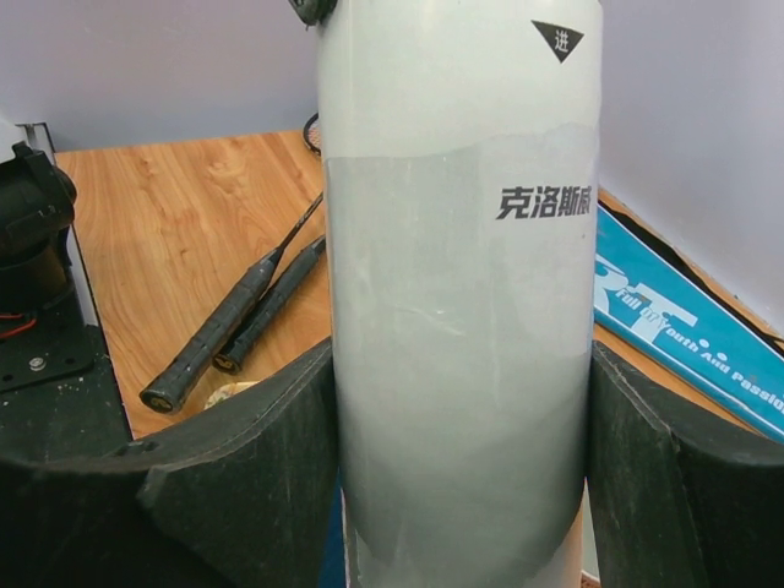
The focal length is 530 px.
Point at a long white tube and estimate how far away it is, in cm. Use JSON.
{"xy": [459, 86], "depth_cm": 9.0}
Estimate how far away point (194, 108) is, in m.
0.734
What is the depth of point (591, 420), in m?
0.121
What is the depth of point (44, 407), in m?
0.402
